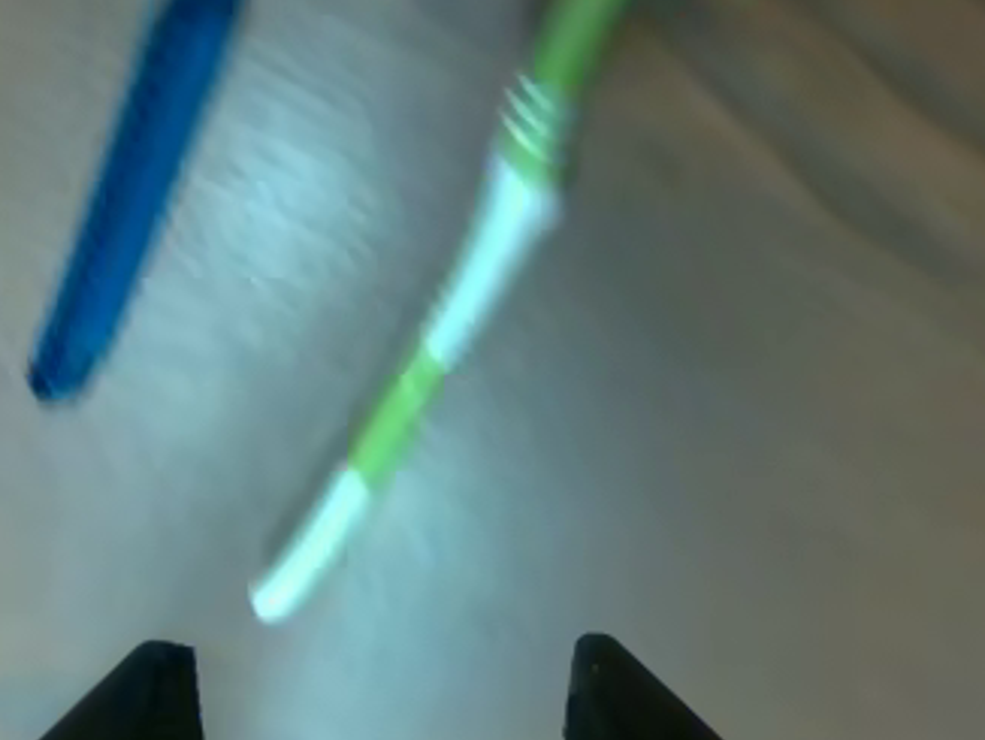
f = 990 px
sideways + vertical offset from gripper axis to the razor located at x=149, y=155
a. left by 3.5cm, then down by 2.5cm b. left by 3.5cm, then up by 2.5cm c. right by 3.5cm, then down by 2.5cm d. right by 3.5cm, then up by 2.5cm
b.
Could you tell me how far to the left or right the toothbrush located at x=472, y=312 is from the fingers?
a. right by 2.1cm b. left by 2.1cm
a.
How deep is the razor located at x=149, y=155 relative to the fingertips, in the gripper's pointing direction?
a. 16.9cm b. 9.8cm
b.
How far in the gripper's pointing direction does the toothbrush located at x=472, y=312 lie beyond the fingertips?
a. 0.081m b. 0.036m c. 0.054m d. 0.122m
a.
